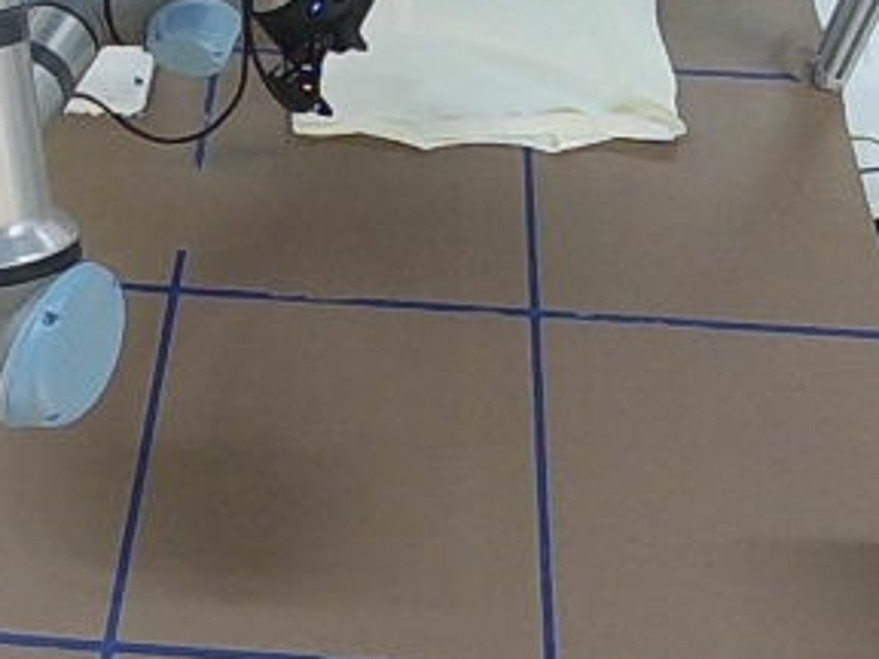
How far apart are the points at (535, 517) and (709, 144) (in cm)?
57.0
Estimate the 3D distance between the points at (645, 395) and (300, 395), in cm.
36.2
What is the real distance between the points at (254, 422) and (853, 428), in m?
0.612
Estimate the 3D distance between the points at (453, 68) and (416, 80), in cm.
5.2
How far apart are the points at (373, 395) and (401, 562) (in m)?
0.189
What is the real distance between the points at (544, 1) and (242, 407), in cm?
73.5
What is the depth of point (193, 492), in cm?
111.3
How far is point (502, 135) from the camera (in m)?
1.385
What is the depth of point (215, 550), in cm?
107.4
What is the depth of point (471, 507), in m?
1.100
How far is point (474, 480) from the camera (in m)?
1.122
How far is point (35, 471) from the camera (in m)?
1.120
